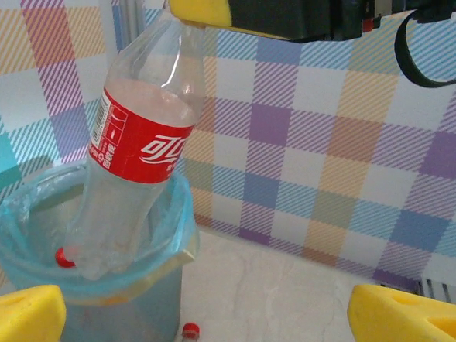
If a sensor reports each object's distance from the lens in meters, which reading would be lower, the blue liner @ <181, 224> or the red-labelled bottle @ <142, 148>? the red-labelled bottle
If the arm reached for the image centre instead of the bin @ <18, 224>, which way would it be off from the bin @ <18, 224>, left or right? right
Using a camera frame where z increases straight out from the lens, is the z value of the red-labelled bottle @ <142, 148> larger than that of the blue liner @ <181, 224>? no
